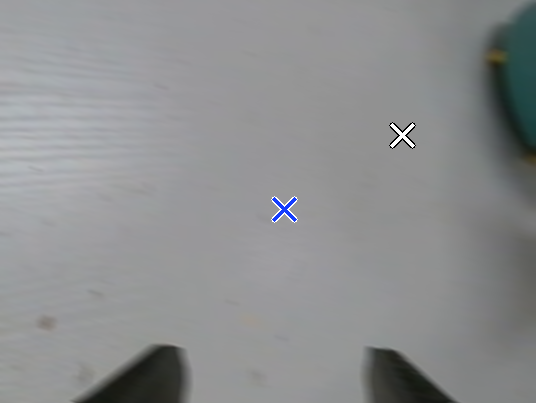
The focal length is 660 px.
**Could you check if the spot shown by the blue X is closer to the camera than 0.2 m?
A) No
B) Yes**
A

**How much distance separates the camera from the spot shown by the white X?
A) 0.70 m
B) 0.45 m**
B

